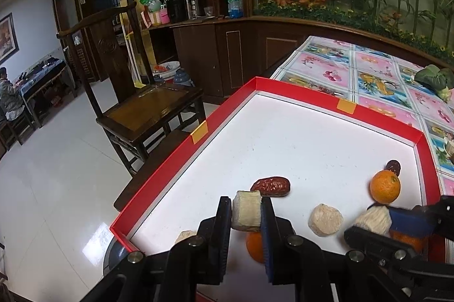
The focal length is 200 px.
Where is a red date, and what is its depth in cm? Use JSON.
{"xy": [271, 186], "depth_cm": 16.0}
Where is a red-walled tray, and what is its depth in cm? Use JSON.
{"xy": [185, 155], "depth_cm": 18.5}
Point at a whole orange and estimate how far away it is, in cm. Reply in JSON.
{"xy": [384, 186], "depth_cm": 14.5}
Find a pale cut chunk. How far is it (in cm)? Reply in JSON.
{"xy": [246, 211], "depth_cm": 11.1}
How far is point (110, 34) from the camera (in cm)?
70.6
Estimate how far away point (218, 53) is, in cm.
136.6
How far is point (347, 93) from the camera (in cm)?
32.1
